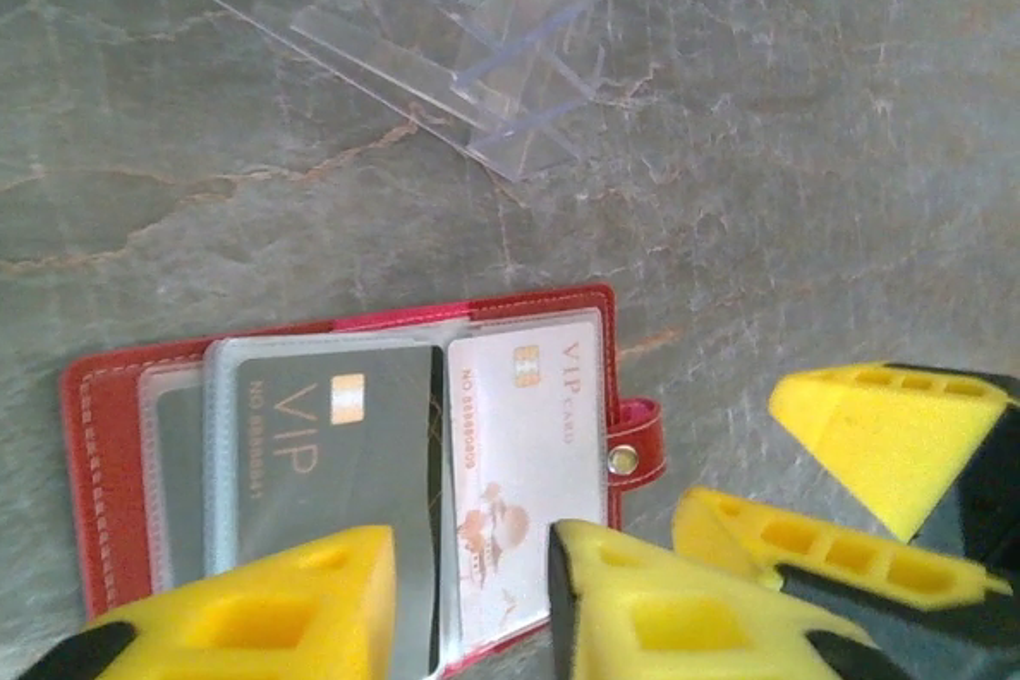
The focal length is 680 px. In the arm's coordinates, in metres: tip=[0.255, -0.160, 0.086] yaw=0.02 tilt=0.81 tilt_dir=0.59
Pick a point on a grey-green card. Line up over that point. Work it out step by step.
Grey-green card: at (325, 469)
Spot straight below the gripper: (263, 459)
Gap right in the picture ≈ 0.014 m
Gap up in the picture ≈ -0.005 m
Picture right, in the arm's axes = (cos(yaw), sin(yaw)) = (cos(0.02), sin(0.02)) = (1.000, 0.020)
Picture up, in the arm's axes = (-sin(yaw), cos(yaw)) = (-0.020, 1.000)
Move = gap right × picture right + gap up × picture up = 0.014 × (1.000, 0.020) + (-0.005) × (-0.020, 1.000) = (0.014, -0.005) m
Goal = tip + move = (0.255, -0.160) + (0.014, -0.005) = (0.269, -0.165) m
Distance to move = √(0.014² + (-0.005)²) = 0.015 m
Lined up before moving (within 0.02 m)? 0.015 < 0.02, so yes
